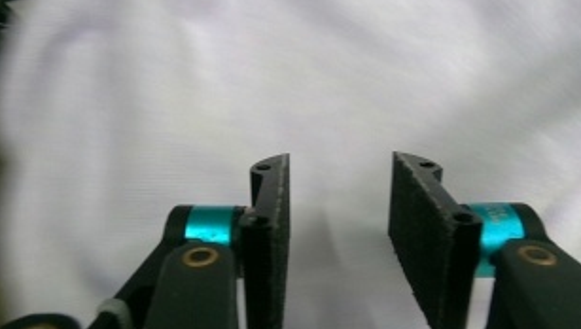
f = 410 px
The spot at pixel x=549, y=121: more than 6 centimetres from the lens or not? Yes
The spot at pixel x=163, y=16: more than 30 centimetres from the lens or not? No
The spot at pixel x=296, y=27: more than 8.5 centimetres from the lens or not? Yes
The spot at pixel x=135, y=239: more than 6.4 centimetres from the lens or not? Yes
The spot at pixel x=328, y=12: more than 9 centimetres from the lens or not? Yes
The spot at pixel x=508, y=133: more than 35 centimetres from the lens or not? No
